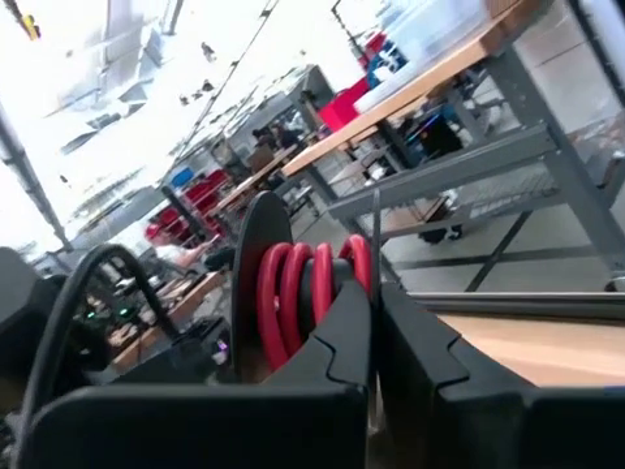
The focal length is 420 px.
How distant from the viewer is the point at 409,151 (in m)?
2.077

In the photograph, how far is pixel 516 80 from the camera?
108.6 centimetres

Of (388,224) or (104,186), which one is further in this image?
(104,186)

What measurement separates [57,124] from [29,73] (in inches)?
37.52

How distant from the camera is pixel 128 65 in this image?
16.262ft

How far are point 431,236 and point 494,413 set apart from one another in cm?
273.4

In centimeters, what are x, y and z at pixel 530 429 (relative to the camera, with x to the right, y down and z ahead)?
(2.1, 1.9, 3.9)

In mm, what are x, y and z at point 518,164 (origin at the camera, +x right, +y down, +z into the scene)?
(616, -208, 1224)

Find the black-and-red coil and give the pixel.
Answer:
(301, 293)

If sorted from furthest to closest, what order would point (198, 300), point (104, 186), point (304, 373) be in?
point (104, 186)
point (198, 300)
point (304, 373)

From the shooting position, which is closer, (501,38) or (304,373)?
(304,373)

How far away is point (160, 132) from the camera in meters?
5.178

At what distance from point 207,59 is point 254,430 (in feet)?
18.377

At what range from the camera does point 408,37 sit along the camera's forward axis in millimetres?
1248

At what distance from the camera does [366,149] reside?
7.010 ft

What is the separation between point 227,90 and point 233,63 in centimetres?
34.0

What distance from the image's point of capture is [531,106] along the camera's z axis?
1103 millimetres

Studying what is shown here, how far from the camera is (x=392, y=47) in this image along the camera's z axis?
4.538 ft
